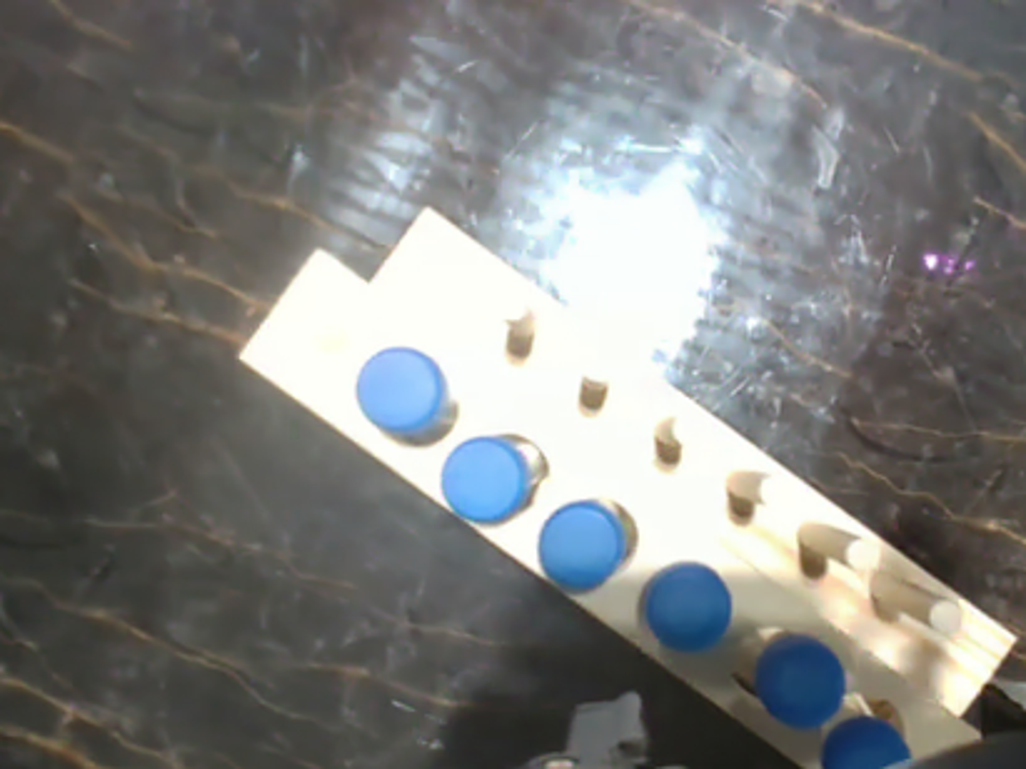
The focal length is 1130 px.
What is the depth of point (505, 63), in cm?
37.1
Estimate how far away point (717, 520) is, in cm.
36.5
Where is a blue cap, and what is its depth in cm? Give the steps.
Pixel: (685, 590)
Endpoints: (642, 606), (730, 606)
Apparent size = 730 - 642 = 88 px
Actual size ≈ 2.1 cm
Distance = focal length × actual size / apparent size = 1130 × 2.1 / 88 = 27.0 cm
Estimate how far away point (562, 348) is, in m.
0.36
